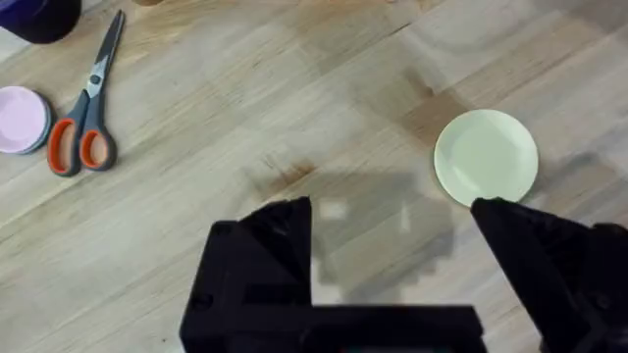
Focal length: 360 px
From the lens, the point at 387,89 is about four hundred twenty millimetres away.
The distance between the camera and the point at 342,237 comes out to four hundred nine millimetres.
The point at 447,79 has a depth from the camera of four hundred nineteen millimetres.
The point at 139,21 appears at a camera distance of four hundred thirty-nine millimetres.
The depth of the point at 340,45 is four hundred twenty-seven millimetres.
